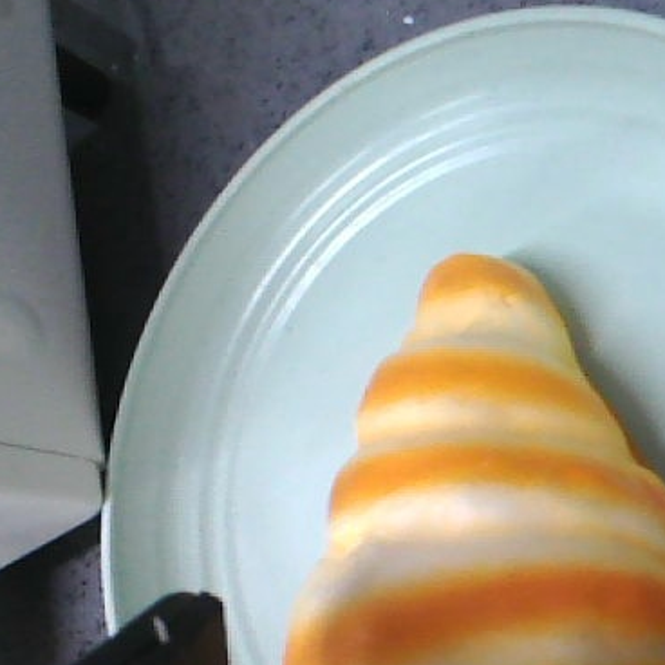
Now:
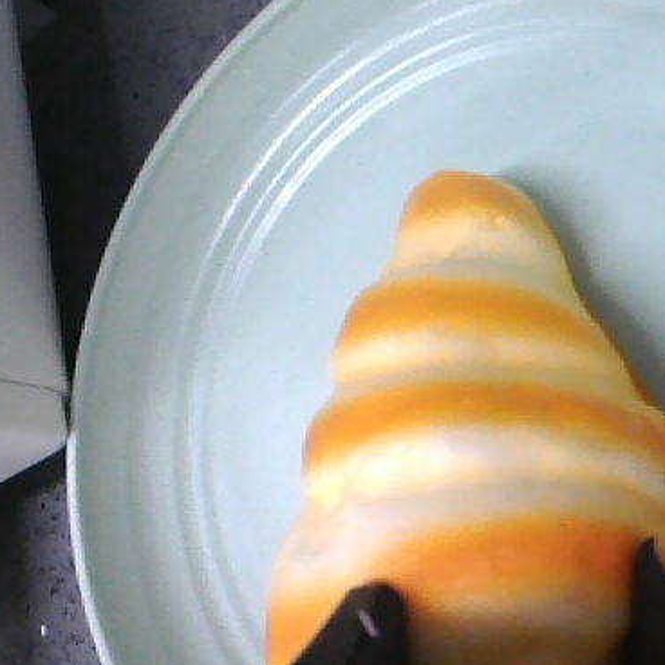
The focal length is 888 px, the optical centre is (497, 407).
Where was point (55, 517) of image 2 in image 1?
[85, 583]
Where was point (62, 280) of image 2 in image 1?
[100, 362]
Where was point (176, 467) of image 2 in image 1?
[202, 529]
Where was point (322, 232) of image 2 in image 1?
[340, 312]
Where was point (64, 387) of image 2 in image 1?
[100, 457]
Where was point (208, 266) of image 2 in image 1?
[236, 344]
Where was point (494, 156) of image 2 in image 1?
[495, 243]
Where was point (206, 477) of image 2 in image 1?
[230, 539]
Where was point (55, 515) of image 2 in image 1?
[85, 581]
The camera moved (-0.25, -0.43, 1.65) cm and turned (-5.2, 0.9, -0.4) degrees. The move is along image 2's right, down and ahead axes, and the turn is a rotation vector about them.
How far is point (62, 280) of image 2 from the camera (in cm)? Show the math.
Match in image 1: (100, 362)
Lens distortion: small
Without the rotation = (100, 362) rotated by (5.2, -0.9, 0.4) degrees = (80, 277)
Shift in x = 80 - 62 = 18 px
Pixels from centre = 80 - 497 = -417 px
Depth = (focal length * move right - pixels from centre * move ahead) / shift = (888 * (-0.25) - (-417) * 1.65) / 18 = (-222 - (-688.05)) / 18 = 466.05 / 18 = 25.9 cm
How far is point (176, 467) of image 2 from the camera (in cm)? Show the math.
Match in image 1: (202, 529)
Lens distortion: small
Without the rotation = (202, 529) rotated by (5.2, -0.9, 0.4) degrees = (188, 446)
Shift in y = 446 - 467 = -21 px
Pixels from centre = 446 - 407 = 39 px
Depth = (focal length * move down - pixels from centre * move ahead) / shift = (888 * (-0.43) - 39 * 1.65) / (-21) = (-381.84 - 64.35) / (-21) = -446.19 / (-21) = 21.2 cm
